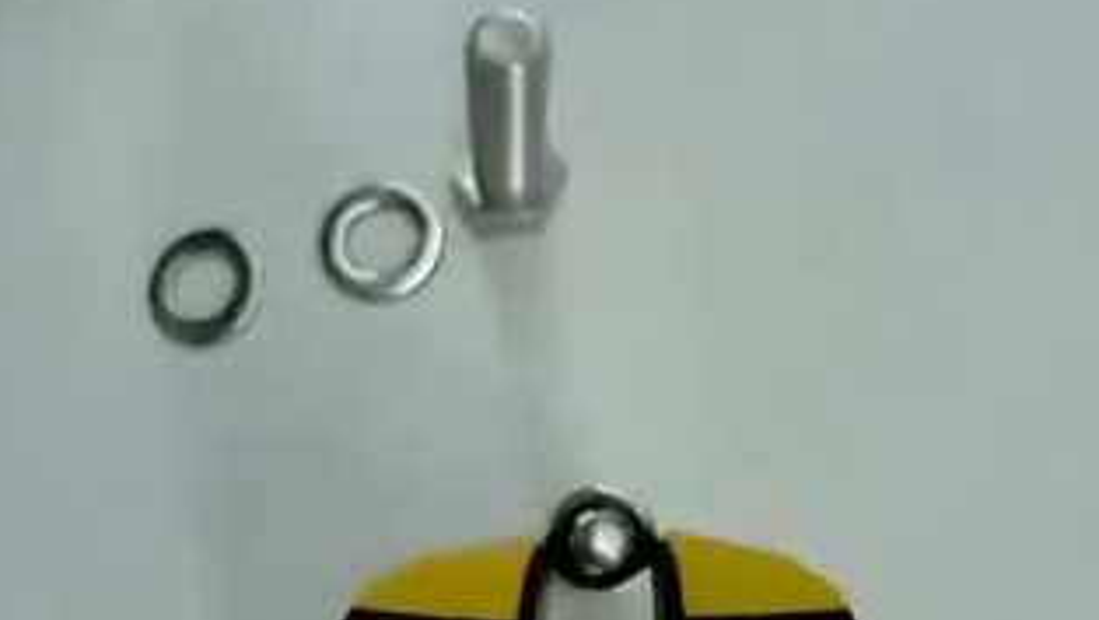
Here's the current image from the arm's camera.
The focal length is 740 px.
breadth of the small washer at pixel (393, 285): 35 mm.
